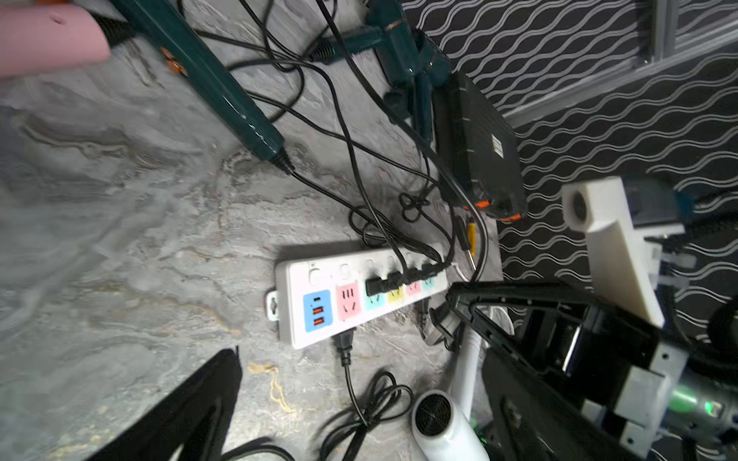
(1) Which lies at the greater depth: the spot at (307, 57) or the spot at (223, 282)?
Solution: spot at (307, 57)
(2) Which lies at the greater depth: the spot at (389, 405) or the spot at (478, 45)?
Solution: spot at (478, 45)
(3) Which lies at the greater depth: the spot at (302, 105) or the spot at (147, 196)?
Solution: spot at (302, 105)
